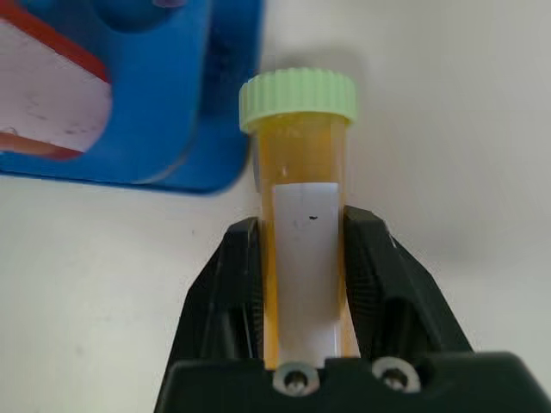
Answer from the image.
I'm wondering how far point x=238, y=224 is from the pale green ribbed cap at x=298, y=98.
Answer: roughly 3.6 cm
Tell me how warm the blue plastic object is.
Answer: I can't tell its temperature from a photo.
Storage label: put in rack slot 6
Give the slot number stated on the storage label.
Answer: Slot 6
Can you tell how far the pale green ribbed cap at x=298, y=98 is from the camera?
Answer: roughly 8.2 cm
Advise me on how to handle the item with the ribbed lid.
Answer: Hold it gently, without squeezing hard.
Point x=342, y=267 — depth?
Answer: roughly 9.2 cm
Please tell me the depth of point x=302, y=151 as seen from the camera.
Answer: roughly 8.7 cm
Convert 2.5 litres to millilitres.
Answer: 2,500 millilitres
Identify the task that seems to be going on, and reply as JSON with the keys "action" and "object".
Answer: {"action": "gripping, to pick up or place", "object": "capped tube with a white label"}
